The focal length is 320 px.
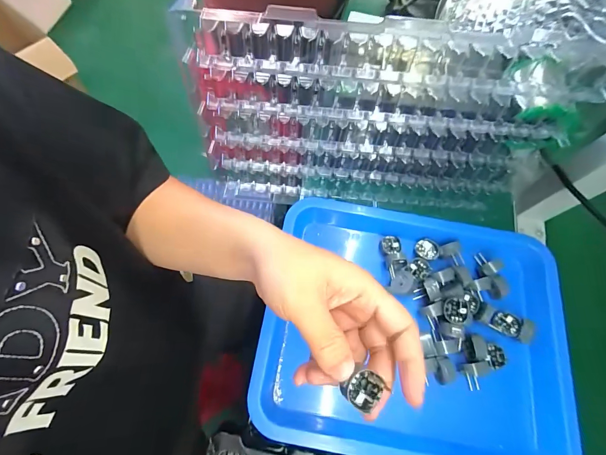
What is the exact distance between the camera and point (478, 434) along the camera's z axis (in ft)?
1.143

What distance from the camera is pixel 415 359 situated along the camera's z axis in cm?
20.9

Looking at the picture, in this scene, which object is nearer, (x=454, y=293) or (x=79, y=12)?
(x=454, y=293)

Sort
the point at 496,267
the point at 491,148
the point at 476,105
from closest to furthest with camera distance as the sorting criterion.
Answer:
the point at 476,105 → the point at 491,148 → the point at 496,267

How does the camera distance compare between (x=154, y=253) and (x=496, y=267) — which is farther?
(x=496, y=267)

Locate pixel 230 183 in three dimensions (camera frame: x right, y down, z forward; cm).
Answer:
(-9.7, -5.9, 43.1)

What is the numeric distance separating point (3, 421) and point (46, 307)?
0.076m

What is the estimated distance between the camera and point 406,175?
384mm

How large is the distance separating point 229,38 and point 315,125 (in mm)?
116

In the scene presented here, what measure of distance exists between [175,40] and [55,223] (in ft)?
0.594

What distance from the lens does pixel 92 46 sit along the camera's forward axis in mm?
1661

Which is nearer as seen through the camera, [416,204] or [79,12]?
[416,204]

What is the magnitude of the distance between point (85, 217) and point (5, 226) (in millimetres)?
67

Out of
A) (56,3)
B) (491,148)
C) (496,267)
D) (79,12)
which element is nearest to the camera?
(491,148)

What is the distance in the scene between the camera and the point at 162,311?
0.379m

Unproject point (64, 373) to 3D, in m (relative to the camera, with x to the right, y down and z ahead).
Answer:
(-0.170, 0.104, 0.231)

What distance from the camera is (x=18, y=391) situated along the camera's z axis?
20.4cm

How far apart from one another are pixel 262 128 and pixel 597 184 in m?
0.373

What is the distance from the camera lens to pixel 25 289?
0.195 m

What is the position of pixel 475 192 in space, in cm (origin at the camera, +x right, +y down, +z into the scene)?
(21.5, -4.4, 39.8)

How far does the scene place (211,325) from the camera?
48.2 cm

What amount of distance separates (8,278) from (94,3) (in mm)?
2069

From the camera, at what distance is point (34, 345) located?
201 millimetres
